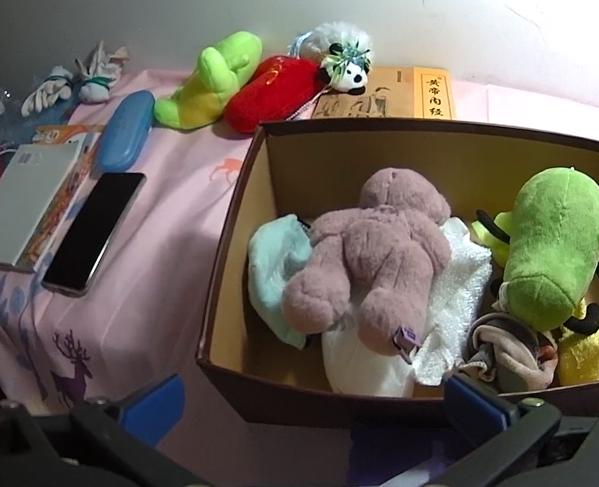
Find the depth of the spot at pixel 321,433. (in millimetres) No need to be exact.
254
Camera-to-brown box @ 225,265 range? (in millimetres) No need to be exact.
238
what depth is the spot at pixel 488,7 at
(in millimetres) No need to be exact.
454
